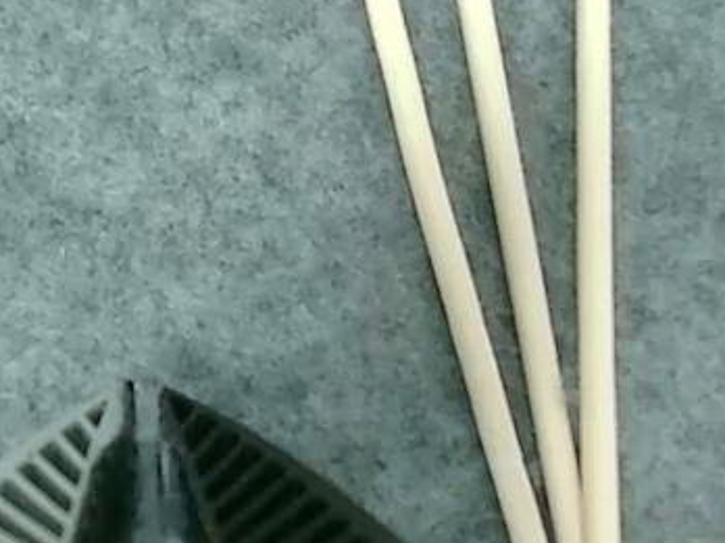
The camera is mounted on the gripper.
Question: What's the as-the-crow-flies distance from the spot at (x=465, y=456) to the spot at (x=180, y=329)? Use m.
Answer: About 0.053 meters.

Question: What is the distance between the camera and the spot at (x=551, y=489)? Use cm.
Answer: About 16.4 centimeters.

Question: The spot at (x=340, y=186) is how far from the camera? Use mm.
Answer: About 160 millimeters.

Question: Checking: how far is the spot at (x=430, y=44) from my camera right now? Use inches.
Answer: About 6.7 inches.

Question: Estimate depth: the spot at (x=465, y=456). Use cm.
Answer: About 16.1 centimeters.

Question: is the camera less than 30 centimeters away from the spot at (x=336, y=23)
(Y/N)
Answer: Y.

